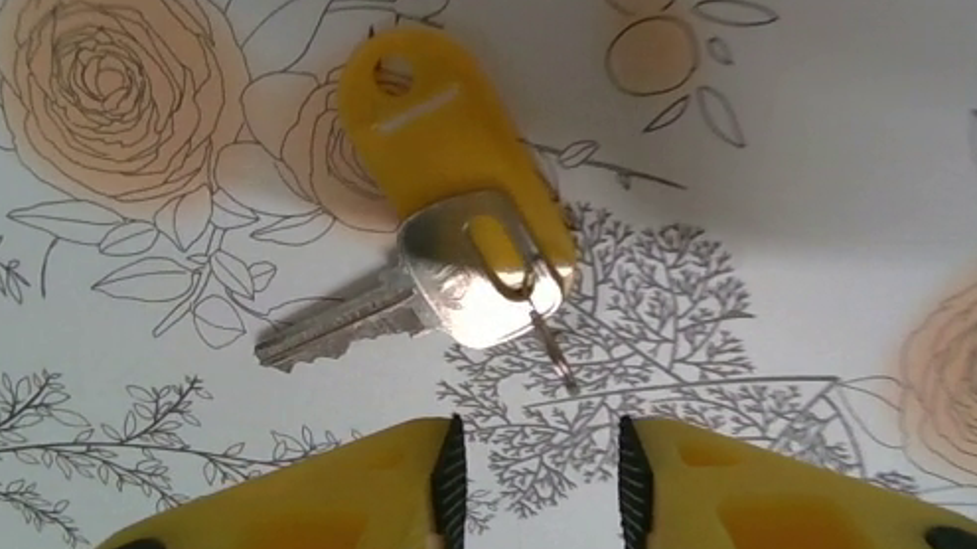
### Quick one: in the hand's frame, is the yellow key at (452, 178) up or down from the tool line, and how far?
The gripper should go 21 millimeters up.

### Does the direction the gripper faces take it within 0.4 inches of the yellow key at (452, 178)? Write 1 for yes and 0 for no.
0

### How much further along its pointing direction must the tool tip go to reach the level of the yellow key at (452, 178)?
I'd say 33 millimeters.

